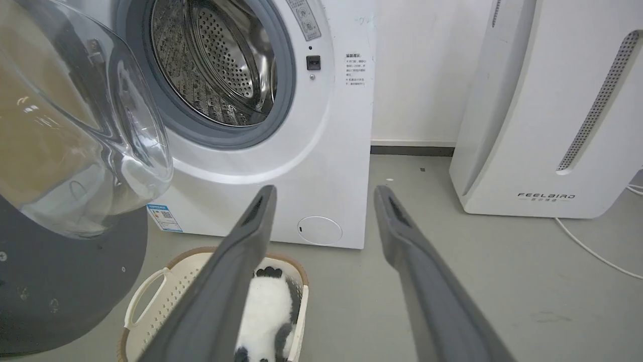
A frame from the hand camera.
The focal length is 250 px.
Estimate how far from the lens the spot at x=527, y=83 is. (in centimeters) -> 47.6
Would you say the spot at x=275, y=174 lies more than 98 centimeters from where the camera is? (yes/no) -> no
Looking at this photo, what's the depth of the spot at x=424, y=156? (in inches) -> 39.9
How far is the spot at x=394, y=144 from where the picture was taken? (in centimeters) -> 100.8
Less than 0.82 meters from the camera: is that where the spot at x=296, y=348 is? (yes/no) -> yes
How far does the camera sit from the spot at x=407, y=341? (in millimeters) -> 485
